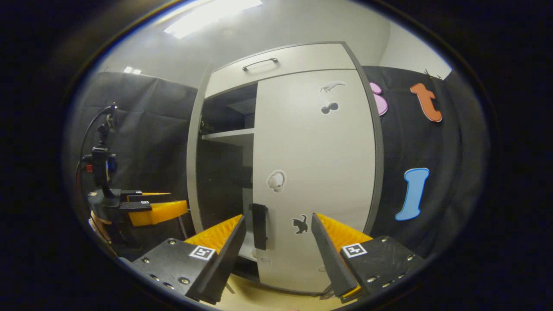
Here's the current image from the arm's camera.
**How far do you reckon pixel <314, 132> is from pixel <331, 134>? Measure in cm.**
3.2 centimetres

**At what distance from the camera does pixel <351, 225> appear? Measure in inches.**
8.3 inches

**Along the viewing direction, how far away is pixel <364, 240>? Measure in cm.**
7.6 centimetres

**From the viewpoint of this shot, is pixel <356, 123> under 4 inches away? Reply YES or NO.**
NO

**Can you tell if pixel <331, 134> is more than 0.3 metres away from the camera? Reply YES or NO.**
NO

